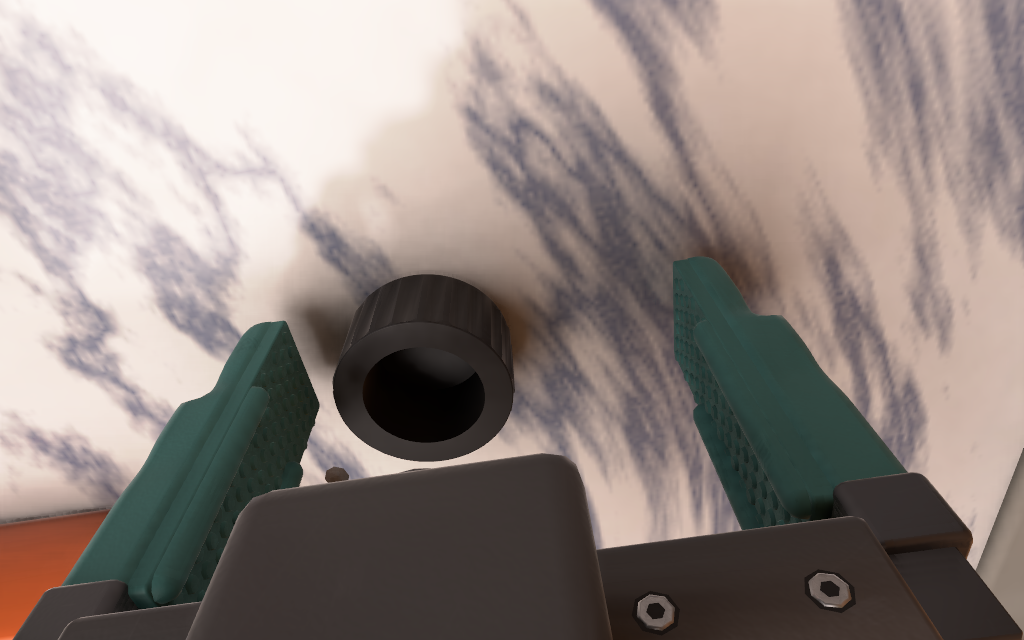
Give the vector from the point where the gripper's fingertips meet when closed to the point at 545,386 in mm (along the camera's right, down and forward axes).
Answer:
(16, 15, 24)

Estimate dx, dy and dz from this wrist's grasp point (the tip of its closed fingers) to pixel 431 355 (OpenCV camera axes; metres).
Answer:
(-0.016, 0.006, 0.015)

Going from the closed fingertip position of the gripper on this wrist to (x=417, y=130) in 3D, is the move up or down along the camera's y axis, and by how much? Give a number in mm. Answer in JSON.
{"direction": "up", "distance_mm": 48}

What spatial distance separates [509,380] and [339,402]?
42mm

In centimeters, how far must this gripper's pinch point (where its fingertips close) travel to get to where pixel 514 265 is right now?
2.0

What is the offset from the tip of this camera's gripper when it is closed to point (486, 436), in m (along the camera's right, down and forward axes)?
(0.000, 0.026, 0.002)

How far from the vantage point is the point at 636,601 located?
0.065 metres

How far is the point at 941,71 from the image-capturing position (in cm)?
13.9

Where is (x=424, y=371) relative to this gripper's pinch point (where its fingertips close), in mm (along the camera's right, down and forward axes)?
(-18, 10, 17)

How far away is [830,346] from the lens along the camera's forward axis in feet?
0.586

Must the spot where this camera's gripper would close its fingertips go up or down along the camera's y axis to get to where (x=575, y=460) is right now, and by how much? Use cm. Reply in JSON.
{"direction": "down", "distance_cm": 4.1}

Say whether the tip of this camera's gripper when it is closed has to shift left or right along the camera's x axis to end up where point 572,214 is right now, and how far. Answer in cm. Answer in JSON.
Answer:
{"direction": "right", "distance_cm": 2.2}

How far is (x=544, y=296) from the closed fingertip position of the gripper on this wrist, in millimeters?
20

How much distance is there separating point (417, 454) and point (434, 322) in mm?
41

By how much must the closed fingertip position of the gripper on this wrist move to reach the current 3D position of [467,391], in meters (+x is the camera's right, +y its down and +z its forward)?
(-0.006, 0.016, 0.014)

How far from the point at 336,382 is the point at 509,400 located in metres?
0.042

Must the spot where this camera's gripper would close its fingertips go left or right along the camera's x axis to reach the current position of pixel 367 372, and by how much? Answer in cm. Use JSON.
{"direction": "left", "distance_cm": 2.8}

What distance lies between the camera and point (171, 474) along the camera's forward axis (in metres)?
0.108

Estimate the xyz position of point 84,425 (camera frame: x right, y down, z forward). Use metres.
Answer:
(-0.127, 0.031, 0.184)

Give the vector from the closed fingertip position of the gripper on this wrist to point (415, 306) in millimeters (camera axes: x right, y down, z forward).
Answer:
(-16, -7, -11)
